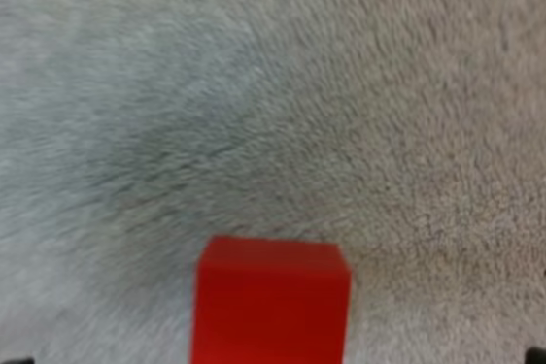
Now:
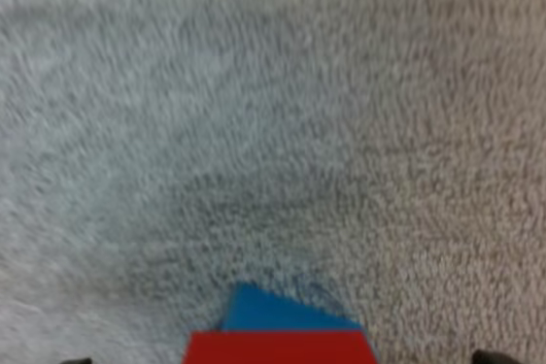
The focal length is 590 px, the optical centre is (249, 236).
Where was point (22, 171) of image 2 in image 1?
out of view
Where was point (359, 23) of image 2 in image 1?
[139, 308]
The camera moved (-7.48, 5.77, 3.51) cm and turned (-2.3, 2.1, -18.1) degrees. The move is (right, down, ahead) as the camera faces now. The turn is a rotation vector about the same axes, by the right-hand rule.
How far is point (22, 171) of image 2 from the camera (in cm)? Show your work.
In image 1: out of view, so can't triangulate
Estimated depth ≈ 16.7 cm
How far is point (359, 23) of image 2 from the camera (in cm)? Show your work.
In image 1: (139, 308)
Lens distortion: small
Corrected for the turn = (139, 308) rotated by (2.3, -2.1, 18.1) degrees = (104, 244)
Parallax in x = 104 − 359 = -255 px
Pixels from centre = 104 − 249 = -145 px
Depth = (focal length × move right − pixels from centre × move ahead) ÷ parallax = (590 × (-7.48) − (-145) × 3.51) ÷ (-255) = (-4413.2 − (-508.95)) ÷ (-255) = -3904.25 ÷ (-255) = 15.3 cm
